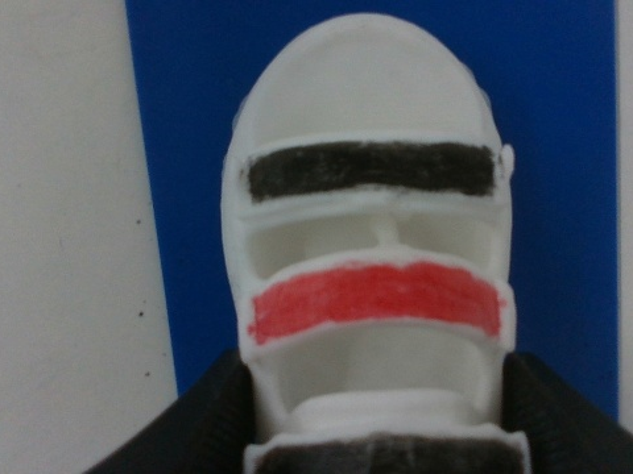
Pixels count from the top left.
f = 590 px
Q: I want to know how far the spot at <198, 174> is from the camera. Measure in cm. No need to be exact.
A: 13 centimeters.
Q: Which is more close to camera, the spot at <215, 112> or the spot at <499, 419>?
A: The spot at <499, 419>.
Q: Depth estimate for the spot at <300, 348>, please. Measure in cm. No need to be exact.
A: 10 centimeters.
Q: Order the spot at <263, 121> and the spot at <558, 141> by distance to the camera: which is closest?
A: The spot at <263, 121>.
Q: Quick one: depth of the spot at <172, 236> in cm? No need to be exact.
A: 13 centimeters.
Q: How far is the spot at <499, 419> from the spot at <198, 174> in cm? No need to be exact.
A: 8 centimeters.
